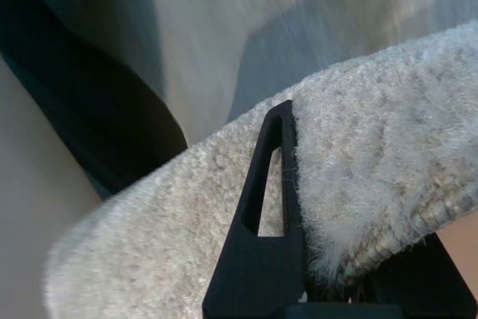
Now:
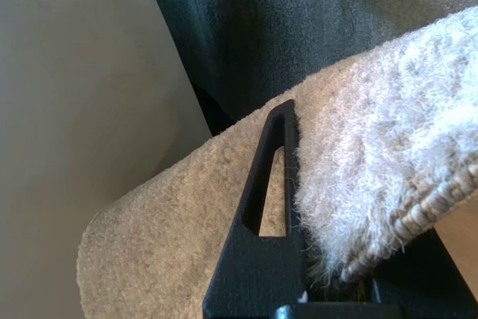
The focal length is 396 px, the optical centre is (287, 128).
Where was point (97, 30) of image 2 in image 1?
out of view
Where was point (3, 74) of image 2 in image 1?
out of view
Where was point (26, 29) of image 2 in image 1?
out of view
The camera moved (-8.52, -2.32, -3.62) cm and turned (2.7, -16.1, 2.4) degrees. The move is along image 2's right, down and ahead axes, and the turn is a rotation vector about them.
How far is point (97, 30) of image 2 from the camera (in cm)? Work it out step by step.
Same point in image 1: out of view, so can't triangulate
Depth by eye ~ 22.9 cm
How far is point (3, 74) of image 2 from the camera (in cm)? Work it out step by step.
Same point in image 1: out of view, so can't triangulate
Depth by eye ~ 19.9 cm
